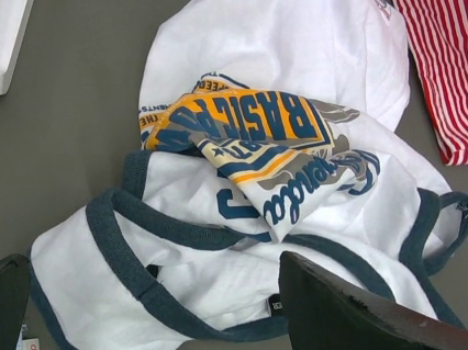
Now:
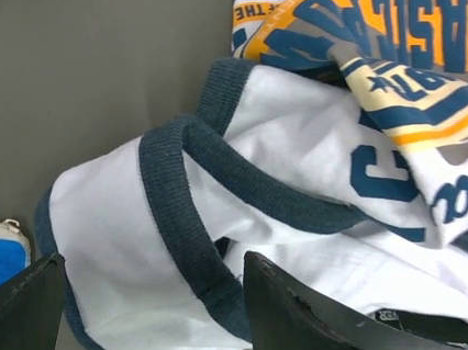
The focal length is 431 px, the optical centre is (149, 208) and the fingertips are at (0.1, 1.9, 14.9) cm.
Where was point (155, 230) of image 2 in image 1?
[103, 260]
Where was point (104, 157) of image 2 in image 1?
[64, 222]
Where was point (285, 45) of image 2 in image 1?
[167, 138]
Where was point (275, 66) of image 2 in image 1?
[164, 151]
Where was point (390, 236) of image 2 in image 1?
[260, 246]
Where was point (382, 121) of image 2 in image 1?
[225, 172]
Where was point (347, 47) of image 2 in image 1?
[199, 134]
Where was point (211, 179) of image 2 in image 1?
[137, 227]
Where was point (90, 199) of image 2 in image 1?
[58, 249]
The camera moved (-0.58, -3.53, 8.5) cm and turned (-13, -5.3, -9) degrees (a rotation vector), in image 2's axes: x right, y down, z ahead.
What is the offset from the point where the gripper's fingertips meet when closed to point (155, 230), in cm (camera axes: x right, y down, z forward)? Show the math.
Match in image 1: (103, 260)
Lens distortion: small
Corrected for the turn = (103, 260) rotated by (13, 5.3, 9) degrees = (143, 157)
Parallax in y = 157 - 230 = -73 px
Pixels from centre = 157 - 208 = -51 px
Depth = (focal length * move down - pixels from centre * move ahead) / parallax = (431 * (-3.53) - (-51) * 8.5) / (-73) = (-1521.43 - (-433.5)) / (-73) = -1087.93 / (-73) = 14.9 cm
Right of the camera = (x - centre x) * depth / focal length = (155 - 149) * 14.9 / 431 = 0.2 cm
Down from the camera = (y - centre y) * depth / focal length = (230 - 208) * 14.9 / 431 = 0.8 cm
Offset = (right, down, depth) - fingertips = (0.2, 0.8, 14.9) - (0.1, 1.9, 14.9) = (0.1, -1.1, 0.0) cm
Between the fingers? maybe
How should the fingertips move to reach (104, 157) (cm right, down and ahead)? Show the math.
Match in image 1: (64, 222)
Lens distortion: small
Corrected for the turn = (64, 222) rotated by (13, 5.3, 9) degrees = (110, 113)
Parallax in y = 113 - 157 = -44 px
Pixels from centre = 113 - 208 = -95 px
Depth = (focal length * move down - pixels from centre * move ahead) / parallax = (431 * (-3.53) - (-95) * 8.5) / (-44) = (-1521.43 - (-807.5)) / (-44) = -713.93 / (-44) = 16.2 cm
Right of the camera = (x - centre x) * depth / focal length = (104 - 149) * 16.2 / 431 = -1.7 cm
Down from the camera = (y - centre y) * depth / focal length = (157 - 208) * 16.2 / 431 = -1.9 cm
Offset = (right, down, depth) - fingertips = (-1.7, -1.9, 16.2) - (0.1, 1.9, 14.9) = (-1.8, -3.8, 1.3) cm
Between the fingers? no
